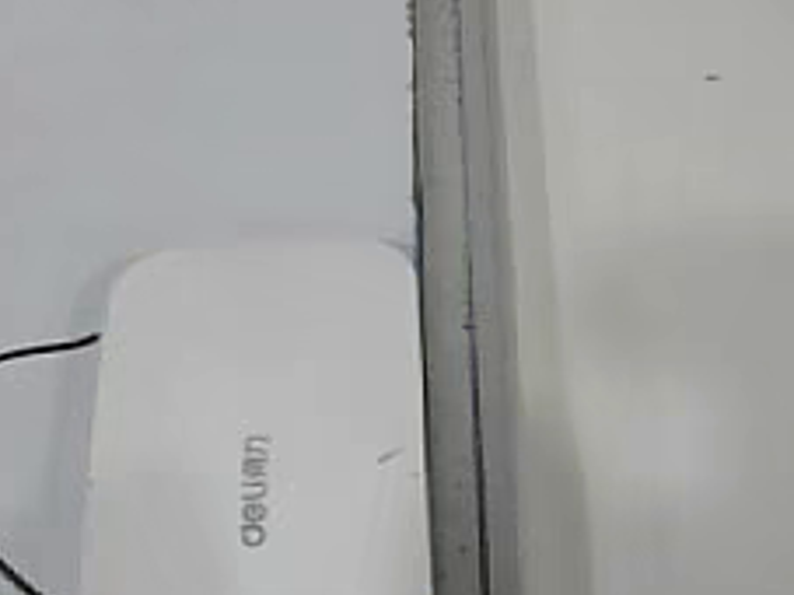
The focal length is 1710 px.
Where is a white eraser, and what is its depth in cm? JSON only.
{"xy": [260, 572], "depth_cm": 29.4}
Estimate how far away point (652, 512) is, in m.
0.347
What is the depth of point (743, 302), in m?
0.377
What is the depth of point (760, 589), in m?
0.338
